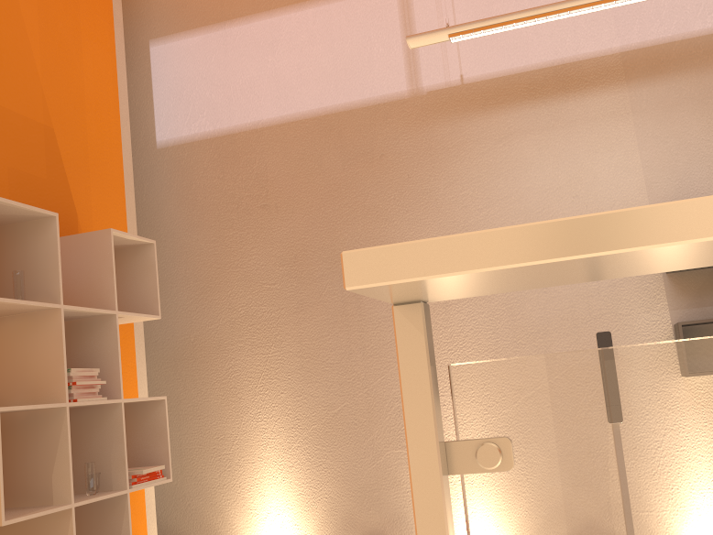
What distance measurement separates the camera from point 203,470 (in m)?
4.80

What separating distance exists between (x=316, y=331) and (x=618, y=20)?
237cm

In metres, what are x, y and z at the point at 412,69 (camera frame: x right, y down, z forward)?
(0.32, -1.14, 4.71)

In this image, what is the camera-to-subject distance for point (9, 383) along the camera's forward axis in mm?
3344

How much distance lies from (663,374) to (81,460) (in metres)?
3.40

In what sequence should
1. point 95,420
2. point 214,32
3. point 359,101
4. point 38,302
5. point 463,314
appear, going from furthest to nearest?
point 214,32
point 359,101
point 463,314
point 95,420
point 38,302

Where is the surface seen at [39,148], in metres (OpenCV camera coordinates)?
(-1.54, -0.58, 3.98)

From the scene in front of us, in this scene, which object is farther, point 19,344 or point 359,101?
point 359,101

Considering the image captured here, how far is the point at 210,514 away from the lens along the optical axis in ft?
15.6

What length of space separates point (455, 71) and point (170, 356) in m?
2.40

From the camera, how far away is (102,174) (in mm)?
4463

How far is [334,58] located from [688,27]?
1957 millimetres

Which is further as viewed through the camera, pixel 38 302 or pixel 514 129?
pixel 514 129

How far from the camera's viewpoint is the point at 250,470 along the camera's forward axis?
4.72 m

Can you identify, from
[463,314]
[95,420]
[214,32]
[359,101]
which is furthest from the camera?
[214,32]

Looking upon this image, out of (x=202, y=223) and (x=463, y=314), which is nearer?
(x=463, y=314)

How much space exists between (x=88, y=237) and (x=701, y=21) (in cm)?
329

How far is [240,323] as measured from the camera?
4.84 meters

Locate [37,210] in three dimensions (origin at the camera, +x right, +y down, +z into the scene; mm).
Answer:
(-1279, -229, 3258)

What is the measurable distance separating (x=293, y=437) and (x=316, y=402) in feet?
0.80

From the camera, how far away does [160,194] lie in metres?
5.10

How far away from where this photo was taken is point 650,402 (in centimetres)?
71

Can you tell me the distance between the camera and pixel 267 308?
480 centimetres
